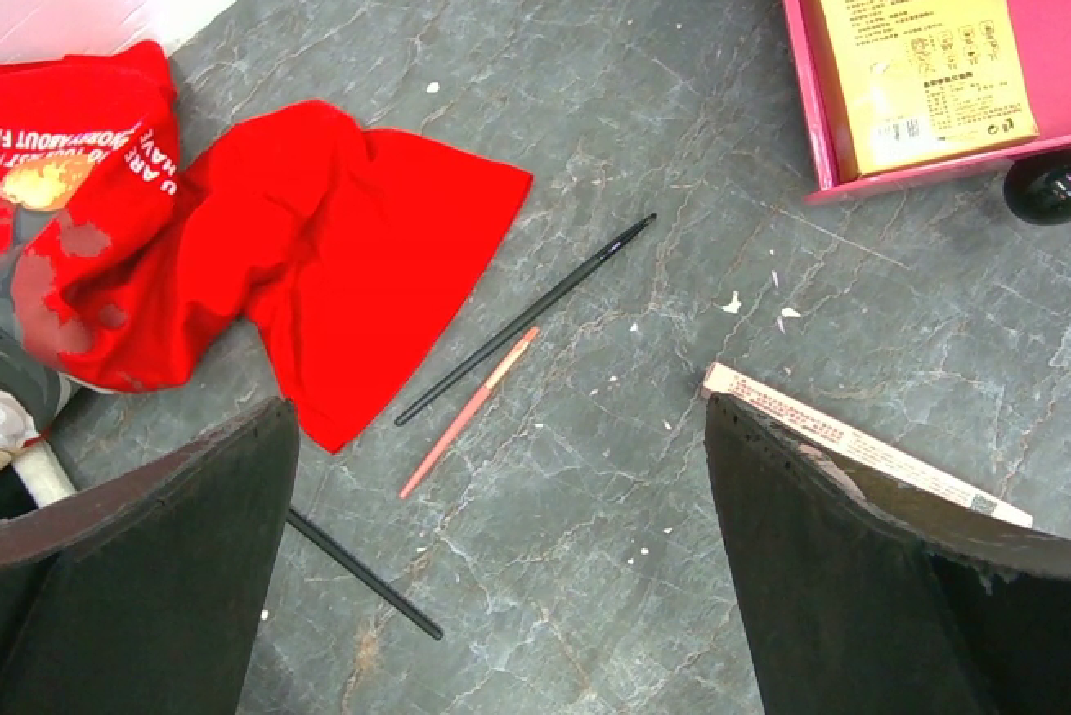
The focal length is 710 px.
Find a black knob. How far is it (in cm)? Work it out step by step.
Position in the image: (1053, 184)
Edges: (1046, 154), (1061, 223)
Size in the image = √((1061 - 1046)² + (223 - 154)²) = 71 px
Real size ≈ 2.7 cm
Depth = focal length × real size / size in the image = 710 × 2.7 / 71 = 27.0 cm
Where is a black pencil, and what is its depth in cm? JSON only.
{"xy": [610, 249], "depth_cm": 34.3}
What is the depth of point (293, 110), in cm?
40.4
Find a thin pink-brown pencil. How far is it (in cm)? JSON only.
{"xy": [499, 372], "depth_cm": 33.9}
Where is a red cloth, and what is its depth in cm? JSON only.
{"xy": [326, 231], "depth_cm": 37.9}
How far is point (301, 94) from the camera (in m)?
0.416
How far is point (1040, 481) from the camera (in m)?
0.280
